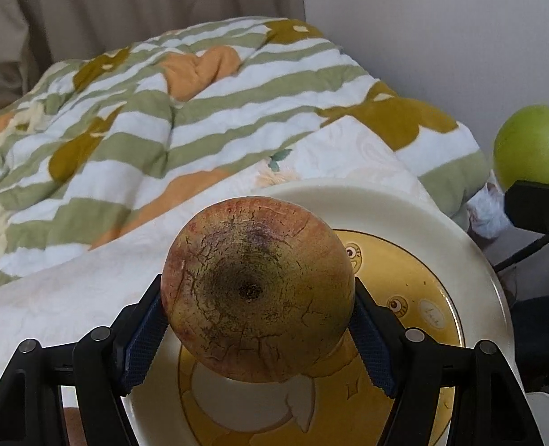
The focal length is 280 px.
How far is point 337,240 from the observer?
94 millimetres

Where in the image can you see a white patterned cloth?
(14, 322)

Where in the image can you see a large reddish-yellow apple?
[256,286]

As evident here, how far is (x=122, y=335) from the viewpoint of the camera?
0.068m

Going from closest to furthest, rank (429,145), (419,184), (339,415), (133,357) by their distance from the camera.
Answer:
1. (133,357)
2. (339,415)
3. (419,184)
4. (429,145)

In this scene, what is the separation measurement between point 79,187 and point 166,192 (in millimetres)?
145

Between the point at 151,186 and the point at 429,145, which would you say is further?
the point at 151,186

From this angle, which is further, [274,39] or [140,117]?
[274,39]

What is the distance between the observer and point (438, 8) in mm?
409

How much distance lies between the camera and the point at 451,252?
13.5 cm

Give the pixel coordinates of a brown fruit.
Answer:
(75,439)

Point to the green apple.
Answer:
(541, 153)

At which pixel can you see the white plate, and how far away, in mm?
(480, 264), 122 mm

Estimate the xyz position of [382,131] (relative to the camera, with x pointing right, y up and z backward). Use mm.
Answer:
(156, 129, -360)

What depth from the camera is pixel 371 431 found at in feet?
0.351

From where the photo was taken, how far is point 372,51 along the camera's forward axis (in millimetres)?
717

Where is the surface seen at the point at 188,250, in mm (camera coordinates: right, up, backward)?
(-27, -9, -86)

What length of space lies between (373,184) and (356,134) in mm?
74

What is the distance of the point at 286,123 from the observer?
0.435m

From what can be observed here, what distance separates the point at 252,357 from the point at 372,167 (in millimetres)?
160

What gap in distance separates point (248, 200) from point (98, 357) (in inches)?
2.77

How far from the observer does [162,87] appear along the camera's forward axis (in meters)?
0.519
